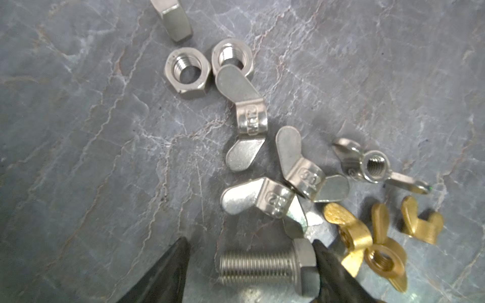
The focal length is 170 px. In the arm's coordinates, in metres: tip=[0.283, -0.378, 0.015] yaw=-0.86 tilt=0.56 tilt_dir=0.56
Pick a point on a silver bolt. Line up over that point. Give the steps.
Silver bolt: at (262, 265)
Going straight down, the gripper lands at: (246, 245)
Gap right in the picture ≈ 0.007 m
Gap up in the picture ≈ -0.004 m
Picture right, in the arm's axes = (cos(yaw), sin(yaw)) = (cos(-0.86), sin(-0.86)) = (0.652, -0.758)
Picture up, in the arm's axes = (-sin(yaw), cos(yaw)) = (0.758, 0.652)
Move = gap right × picture right + gap up × picture up = 0.007 × (0.652, -0.758) + (-0.004) × (0.758, 0.652) = (0.002, -0.008) m
Target = tip + move = (0.283, -0.378) + (0.002, -0.008) = (0.285, -0.386) m
Distance to move = √(0.002² + (-0.008)²) = 0.008 m
Lined up before the move (within 0.02 m)? 0.008 < 0.02, so yes
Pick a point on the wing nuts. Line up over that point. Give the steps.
Wing nuts: at (273, 201)
Going straight down, the gripper lands at: (246, 245)
Gap right in the picture ≈ 0.012 m
Gap up in the picture ≈ 0.025 m
Picture right, in the arm's axes = (cos(yaw), sin(yaw)) = (cos(-0.86), sin(-0.86)) = (0.652, -0.758)
Picture up, in the arm's axes = (-sin(yaw), cos(yaw)) = (0.758, 0.652)
Move = gap right × picture right + gap up × picture up = 0.012 × (0.652, -0.758) + 0.025 × (0.758, 0.652) = (0.027, 0.007) m
Target = tip + move = (0.283, -0.378) + (0.027, 0.007) = (0.310, -0.371) m
Distance to move = √(0.027² + 0.007²) = 0.028 m
Lined up before the move (within 0.02 m)? 0.028 ≥ 0.02, so no
